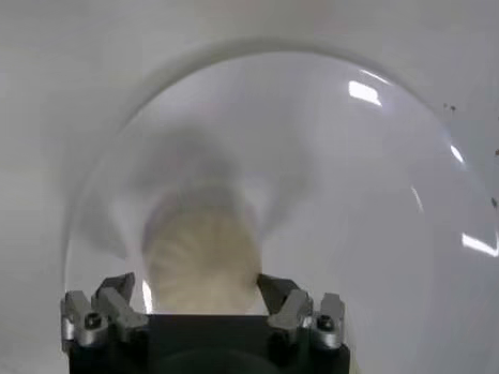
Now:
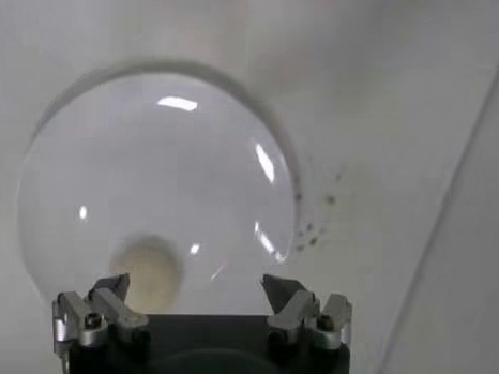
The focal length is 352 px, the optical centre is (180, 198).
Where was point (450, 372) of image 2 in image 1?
out of view
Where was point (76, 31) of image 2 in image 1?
[73, 55]
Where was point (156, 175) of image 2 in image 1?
[259, 211]
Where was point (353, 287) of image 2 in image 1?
out of view
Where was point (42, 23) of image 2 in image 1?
[21, 61]
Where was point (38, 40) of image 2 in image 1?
[23, 87]
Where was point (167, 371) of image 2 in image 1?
on the gripper
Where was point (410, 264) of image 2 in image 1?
out of view
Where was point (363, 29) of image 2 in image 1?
out of view
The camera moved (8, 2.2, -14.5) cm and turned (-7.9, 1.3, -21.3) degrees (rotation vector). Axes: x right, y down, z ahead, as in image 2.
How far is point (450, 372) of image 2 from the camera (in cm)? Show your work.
Match in image 1: out of view, so can't triangulate
Depth by eye: about 39.6 cm
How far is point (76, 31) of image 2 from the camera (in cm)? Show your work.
Match in image 1: (73, 55)
Lens distortion: small
With the camera's turn undone = (73, 55) rotated by (7.9, -1.3, 21.3) degrees = (130, -39)
Shift in y = -39 - 31 = -70 px
Pixels from centre = -39 - 198 = -237 px
Depth = (focal length * move down - pixels from centre * move ahead) / shift = (352 * 2.2 - (-237) * (-14.5)) / (-70) = (774.4 - 3436.5) / (-70) = -2662.1 / (-70) = 38.0 cm
